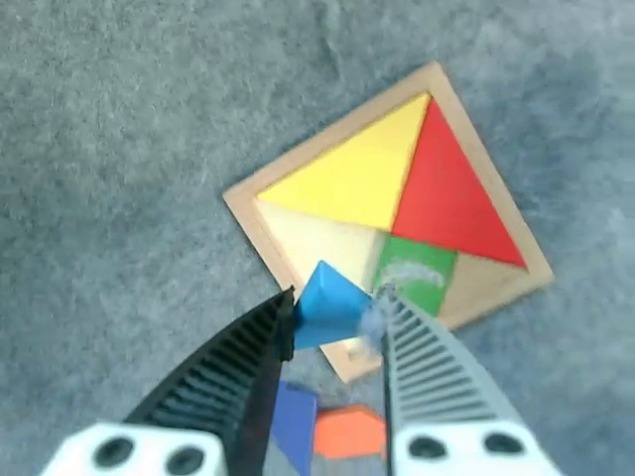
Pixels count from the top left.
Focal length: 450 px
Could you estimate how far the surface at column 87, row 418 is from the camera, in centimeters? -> 27.4
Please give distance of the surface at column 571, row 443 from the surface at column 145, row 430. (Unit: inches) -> 9.7
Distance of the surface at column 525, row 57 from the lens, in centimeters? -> 20.5
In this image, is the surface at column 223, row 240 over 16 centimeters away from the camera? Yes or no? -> Yes.
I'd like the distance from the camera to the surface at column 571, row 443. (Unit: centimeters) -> 24.2
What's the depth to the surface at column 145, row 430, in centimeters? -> 7.6
